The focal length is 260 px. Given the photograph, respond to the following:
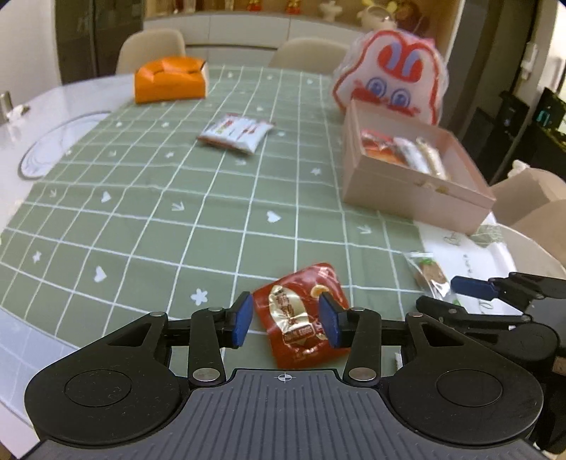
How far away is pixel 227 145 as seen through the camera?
0.341m

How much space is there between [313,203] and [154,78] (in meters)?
0.417

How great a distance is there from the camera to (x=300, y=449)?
3.9 cm

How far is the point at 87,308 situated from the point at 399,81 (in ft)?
1.746

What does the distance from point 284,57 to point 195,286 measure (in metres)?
0.917

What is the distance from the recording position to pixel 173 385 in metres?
0.054

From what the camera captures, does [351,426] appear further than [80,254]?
No

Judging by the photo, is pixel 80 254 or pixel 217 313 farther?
pixel 80 254

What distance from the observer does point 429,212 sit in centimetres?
29.1

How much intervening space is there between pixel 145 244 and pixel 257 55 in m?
1.304

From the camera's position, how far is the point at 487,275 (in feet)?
0.840

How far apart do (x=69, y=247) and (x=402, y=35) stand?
0.569 meters

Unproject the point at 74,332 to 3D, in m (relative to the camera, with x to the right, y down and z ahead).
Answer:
(-0.173, 0.081, 0.157)

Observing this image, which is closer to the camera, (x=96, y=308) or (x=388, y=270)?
(x=96, y=308)

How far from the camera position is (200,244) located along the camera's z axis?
236mm

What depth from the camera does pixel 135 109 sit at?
430 millimetres

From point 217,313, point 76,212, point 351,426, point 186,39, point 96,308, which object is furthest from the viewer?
point 186,39

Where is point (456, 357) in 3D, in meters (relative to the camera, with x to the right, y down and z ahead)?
(0.049, 0.035, 0.058)

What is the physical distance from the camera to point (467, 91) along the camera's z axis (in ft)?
6.851

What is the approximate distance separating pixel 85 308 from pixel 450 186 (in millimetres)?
390

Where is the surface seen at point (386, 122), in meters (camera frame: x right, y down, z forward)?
(0.174, -0.191, 0.398)

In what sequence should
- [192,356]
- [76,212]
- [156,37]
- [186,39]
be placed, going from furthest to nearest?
1. [186,39]
2. [156,37]
3. [76,212]
4. [192,356]

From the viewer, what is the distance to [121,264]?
0.680ft
